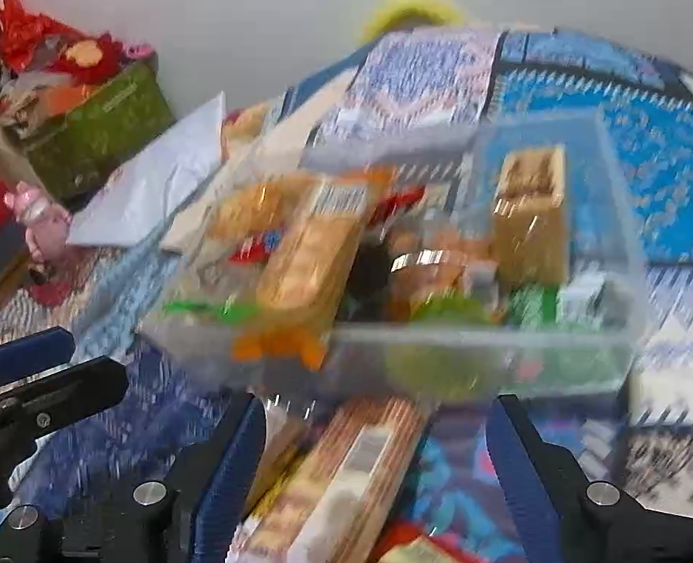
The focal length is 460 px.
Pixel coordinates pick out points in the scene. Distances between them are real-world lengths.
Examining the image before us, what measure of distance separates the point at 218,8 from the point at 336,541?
1576 mm

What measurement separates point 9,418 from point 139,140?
1.60 m

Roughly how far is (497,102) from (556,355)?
309mm

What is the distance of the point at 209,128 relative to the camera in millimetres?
861

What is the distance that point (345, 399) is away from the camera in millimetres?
241

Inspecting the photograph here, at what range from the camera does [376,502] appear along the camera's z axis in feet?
0.51

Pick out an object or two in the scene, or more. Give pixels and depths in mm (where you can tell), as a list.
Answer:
- clear plastic bin (615, 217)
- orange cracker pack (311, 263): 188 mm
- tan box (533, 217): 207 mm
- long orange-striped pack (356, 482): 164 mm
- green box (98, 129): 1304 mm

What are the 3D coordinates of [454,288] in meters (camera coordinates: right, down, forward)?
(0.058, 0.004, 0.242)

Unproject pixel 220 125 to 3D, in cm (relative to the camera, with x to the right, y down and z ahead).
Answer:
(-25.3, -31.1, 85.0)

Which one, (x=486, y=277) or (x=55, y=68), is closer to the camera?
(x=486, y=277)

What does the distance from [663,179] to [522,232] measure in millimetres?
155

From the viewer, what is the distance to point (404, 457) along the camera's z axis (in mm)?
184

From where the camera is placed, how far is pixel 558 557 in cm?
6.0

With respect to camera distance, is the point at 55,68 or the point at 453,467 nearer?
the point at 453,467

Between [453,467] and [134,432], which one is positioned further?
[134,432]

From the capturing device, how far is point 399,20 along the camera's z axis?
116.5 cm

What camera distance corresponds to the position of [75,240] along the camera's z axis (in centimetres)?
85.6

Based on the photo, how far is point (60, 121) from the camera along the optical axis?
47.59 inches
